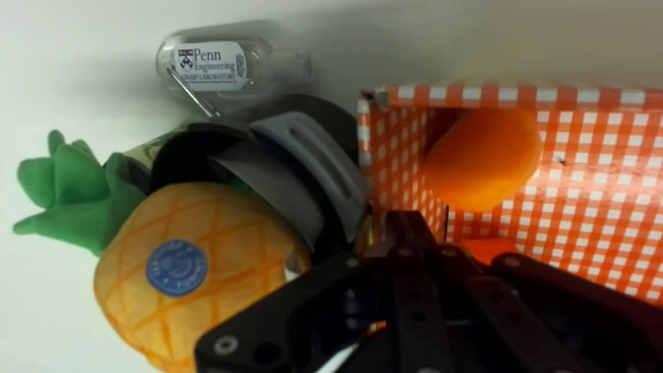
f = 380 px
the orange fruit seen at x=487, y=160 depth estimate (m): 0.180
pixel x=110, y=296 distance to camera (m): 0.134
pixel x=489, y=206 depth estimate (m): 0.195
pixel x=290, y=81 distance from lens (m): 0.225
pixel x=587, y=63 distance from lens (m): 0.198
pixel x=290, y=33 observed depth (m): 0.220
